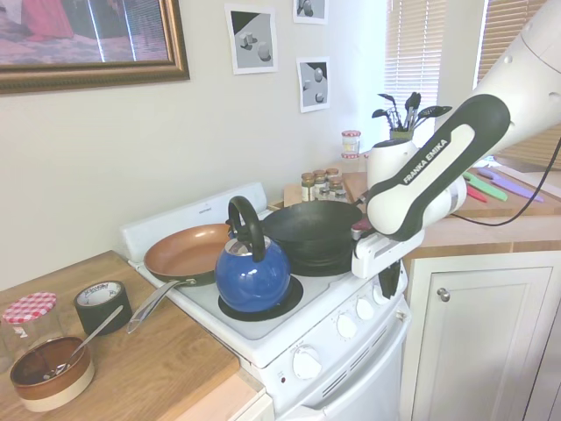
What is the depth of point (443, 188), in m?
0.457
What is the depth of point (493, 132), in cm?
39.2
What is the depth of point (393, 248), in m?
0.694
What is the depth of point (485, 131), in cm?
39.6
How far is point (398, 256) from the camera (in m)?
0.713
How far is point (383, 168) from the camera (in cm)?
61.2
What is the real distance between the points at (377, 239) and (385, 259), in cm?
5.6
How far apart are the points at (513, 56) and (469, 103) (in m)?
0.063
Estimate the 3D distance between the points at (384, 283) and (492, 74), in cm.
46.6
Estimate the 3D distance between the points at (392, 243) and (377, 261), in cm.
5.3
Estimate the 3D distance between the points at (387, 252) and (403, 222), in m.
0.193
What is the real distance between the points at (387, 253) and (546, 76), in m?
0.400
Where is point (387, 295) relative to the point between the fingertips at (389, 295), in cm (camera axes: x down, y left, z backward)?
-0.3, 0.8, 1.3
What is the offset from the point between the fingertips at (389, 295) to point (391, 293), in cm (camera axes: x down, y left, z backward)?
-0.8, 0.2, 1.8
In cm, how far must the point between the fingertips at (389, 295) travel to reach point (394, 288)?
2.5
